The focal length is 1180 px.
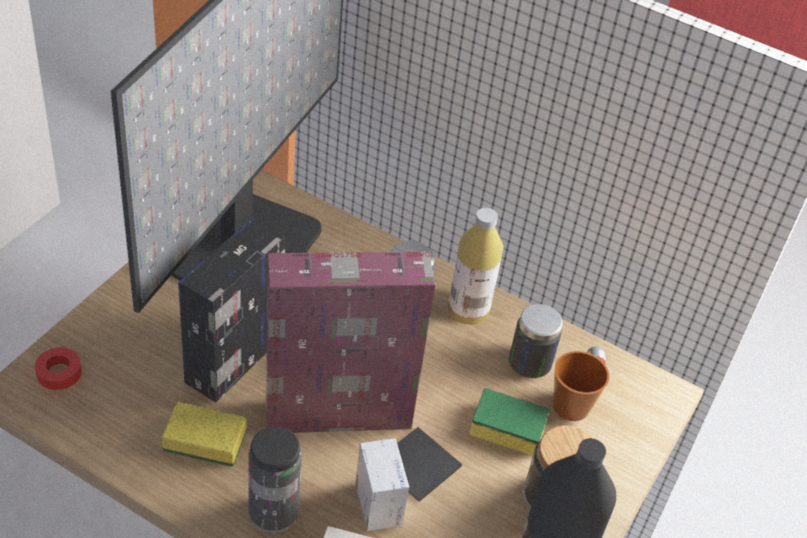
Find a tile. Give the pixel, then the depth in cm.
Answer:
[424,463], 159.9 cm

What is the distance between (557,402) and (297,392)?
1.233 feet

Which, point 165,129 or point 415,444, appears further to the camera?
point 415,444

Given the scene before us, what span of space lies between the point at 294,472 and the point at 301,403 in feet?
0.534

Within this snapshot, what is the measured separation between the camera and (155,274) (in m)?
1.560

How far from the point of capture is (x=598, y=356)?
5.690 feet

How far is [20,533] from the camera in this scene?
2.282 metres

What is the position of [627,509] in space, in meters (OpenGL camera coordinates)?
(0.301, -0.324, -1.584)

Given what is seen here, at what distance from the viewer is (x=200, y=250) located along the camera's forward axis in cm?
183.0

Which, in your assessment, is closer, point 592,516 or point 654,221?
point 592,516

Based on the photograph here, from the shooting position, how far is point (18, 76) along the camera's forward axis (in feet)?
8.454

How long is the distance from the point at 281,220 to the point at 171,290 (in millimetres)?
221

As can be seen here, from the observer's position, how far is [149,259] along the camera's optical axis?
60.11 inches

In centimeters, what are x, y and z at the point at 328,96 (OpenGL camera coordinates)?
(-13.1, 30.0, -204.5)

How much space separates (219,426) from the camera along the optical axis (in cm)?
157.9

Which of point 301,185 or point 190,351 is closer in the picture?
point 190,351

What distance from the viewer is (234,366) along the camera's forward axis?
1.640 metres

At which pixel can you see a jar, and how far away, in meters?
(274, 479), 1.415 meters

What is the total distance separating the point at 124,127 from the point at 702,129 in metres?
0.815
